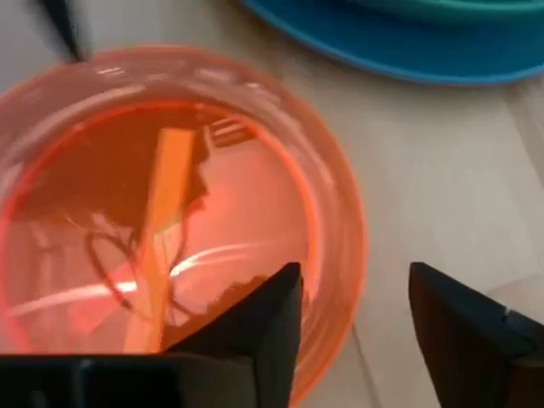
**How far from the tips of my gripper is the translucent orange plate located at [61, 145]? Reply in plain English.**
The distance separating the translucent orange plate located at [61, 145] from the fingertips is 131 mm.

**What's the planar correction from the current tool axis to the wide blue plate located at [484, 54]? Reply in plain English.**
Relative to where the gripper currently aims, the wide blue plate located at [484, 54] lies 64 mm right and 63 mm up.

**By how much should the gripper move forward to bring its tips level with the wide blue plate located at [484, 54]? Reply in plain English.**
The approach-axis offset between the TCP and the wide blue plate located at [484, 54] is 95 mm.

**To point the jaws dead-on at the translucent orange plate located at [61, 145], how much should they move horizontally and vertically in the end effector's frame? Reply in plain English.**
The sideways and vertical offset from the gripper's axis to the translucent orange plate located at [61, 145] is 116 mm left and 28 mm up.

